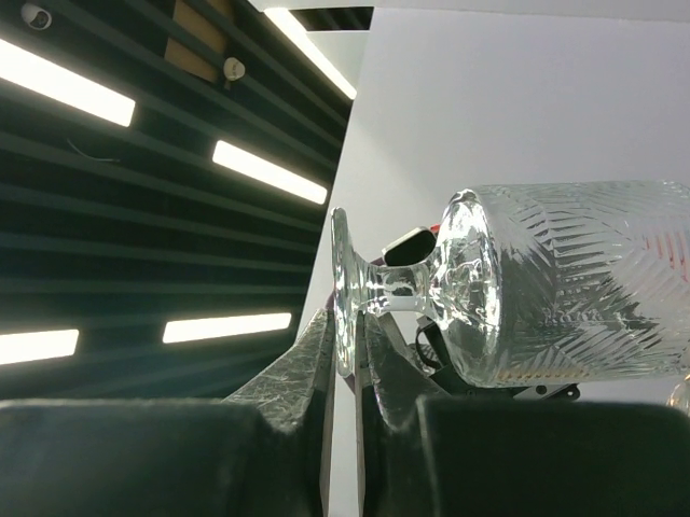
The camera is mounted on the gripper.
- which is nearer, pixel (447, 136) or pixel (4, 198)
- Pixel (447, 136).
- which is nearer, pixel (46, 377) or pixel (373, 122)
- Pixel (373, 122).
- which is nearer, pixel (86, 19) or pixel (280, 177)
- Pixel (86, 19).
